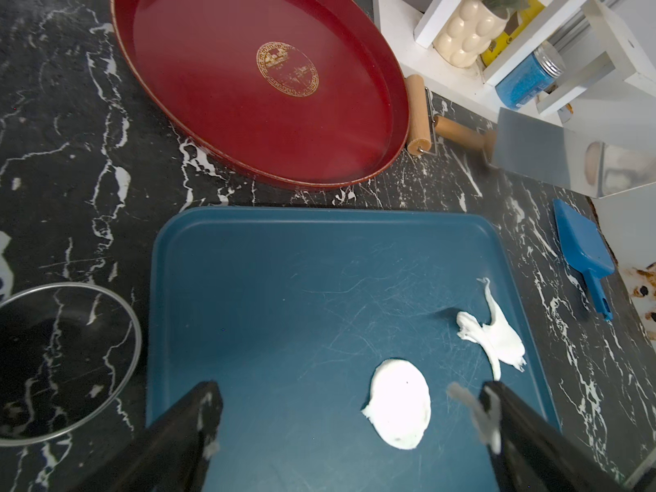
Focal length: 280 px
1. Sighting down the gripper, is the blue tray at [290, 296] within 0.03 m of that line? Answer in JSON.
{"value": false}
